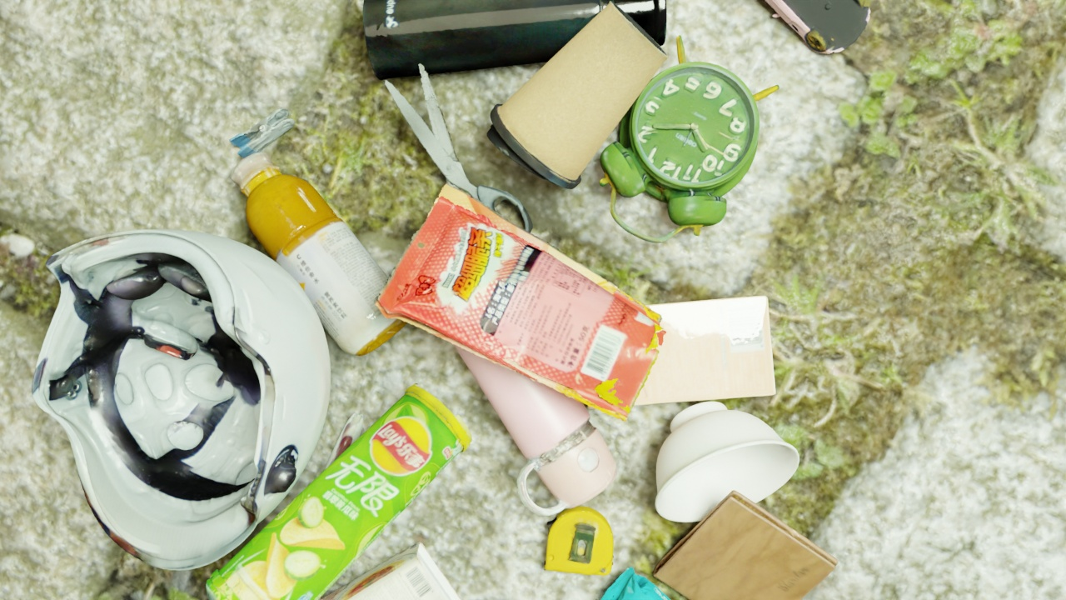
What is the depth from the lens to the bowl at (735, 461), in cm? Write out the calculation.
Edges: (656, 461), (799, 461)
Physical size parallel to the image plane ≈ 11.6 cm
Size in the image = 799 - 656 = 143 px
Focal length ≈ 760 px
Distance from the camera = focal length × physical size / size in the image = 760 × 11.6 / 143 = 61.7 cm
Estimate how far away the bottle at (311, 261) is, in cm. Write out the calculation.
Edges: (245, 156), (386, 341)
Physical size parallel to the image plane ≈ 19.6 cm
Size in the image = √((386 - 245)² + (341 - 156)²) = 233 px
Distance from the camera = focal length × physical size / size in the image = 760 × 19.6 / 233 = 63.9 cm
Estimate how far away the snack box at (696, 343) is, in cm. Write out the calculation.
Edges: (639, 390), (776, 390)
Physical size parallel to the image plane ≈ 11.5 cm
Size in the image = 776 - 639 = 137 px
Distance from the camera = focal length × physical size / size in the image = 760 × 11.5 / 137 = 63.8 cm
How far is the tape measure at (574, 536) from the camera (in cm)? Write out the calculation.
Edges: (546, 540), (613, 540)
Physical size parallel to the image plane ≈ 5.7 cm
Size in the image = 613 - 546 = 67 px
Distance from the camera = focal length × physical size / size in the image = 760 × 5.7 / 67 = 64.7 cm
